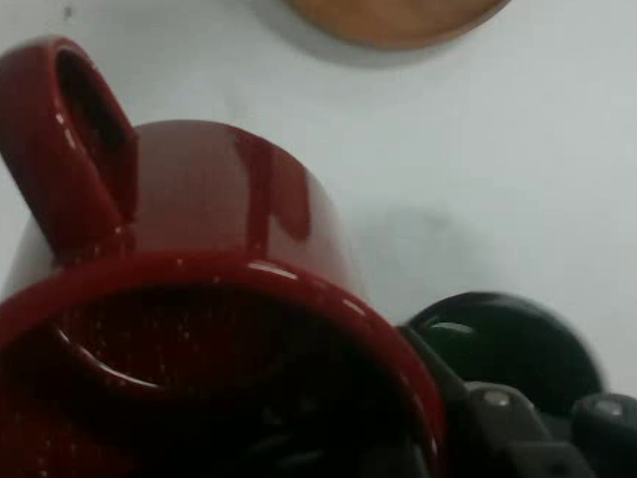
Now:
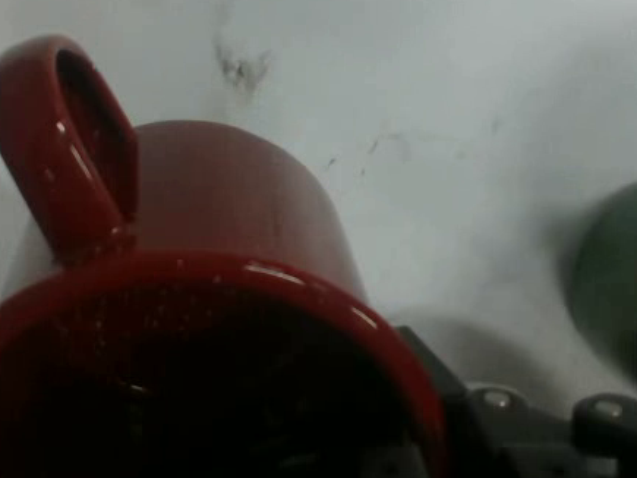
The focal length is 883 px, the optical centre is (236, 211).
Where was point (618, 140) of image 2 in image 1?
[392, 287]
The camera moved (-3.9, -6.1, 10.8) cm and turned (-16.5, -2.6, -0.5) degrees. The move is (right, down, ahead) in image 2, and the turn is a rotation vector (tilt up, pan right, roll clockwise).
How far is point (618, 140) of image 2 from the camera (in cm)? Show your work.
Match in image 1: (392, 287)
Lens distortion: small
Corrected for the turn = (392, 287) rotated by (16.5, 2.6, 0.5) degrees = (437, 31)
Disparity in x = 437 - 618 = -181 px
Pixels from centre = 437 - 236 = 201 px
Depth = (focal length * move right - pixels from centre * move ahead) / disparity = (883 * (-3.9) - 201 * 10.8) / (-181) = (-3443.7 - 2170.8) / (-181) = -5614.5 / (-181) = 31.0 cm
